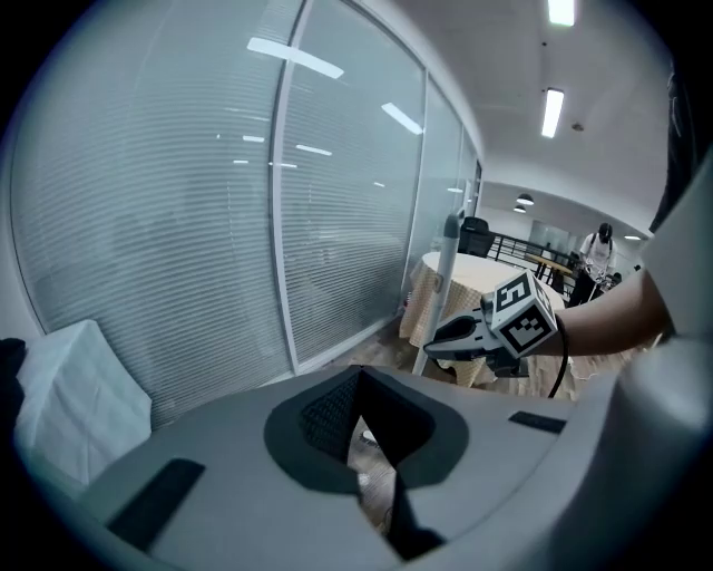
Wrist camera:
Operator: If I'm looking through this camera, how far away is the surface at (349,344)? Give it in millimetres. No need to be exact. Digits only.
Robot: 1288
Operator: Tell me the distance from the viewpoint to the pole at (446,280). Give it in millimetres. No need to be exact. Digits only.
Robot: 220
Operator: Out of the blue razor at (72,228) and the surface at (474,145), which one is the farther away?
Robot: not in view
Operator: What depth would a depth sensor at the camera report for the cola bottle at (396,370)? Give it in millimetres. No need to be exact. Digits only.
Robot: not in view
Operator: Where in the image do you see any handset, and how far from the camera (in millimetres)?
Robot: not in the image
